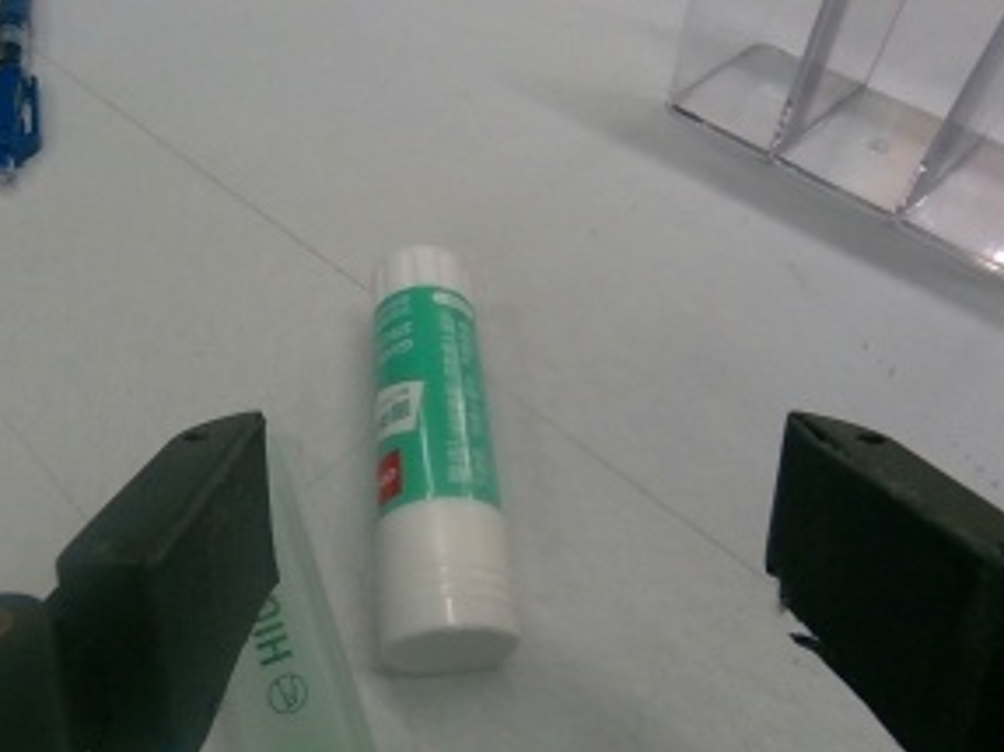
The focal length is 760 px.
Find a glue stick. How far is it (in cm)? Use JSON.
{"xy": [446, 610], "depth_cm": 13.2}
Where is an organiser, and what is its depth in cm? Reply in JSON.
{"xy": [988, 113], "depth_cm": 18.5}
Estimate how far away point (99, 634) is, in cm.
6.6
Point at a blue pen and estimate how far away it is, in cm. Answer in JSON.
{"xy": [15, 131], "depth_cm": 24.8}
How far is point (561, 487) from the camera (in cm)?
17.3
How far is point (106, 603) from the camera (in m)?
0.066
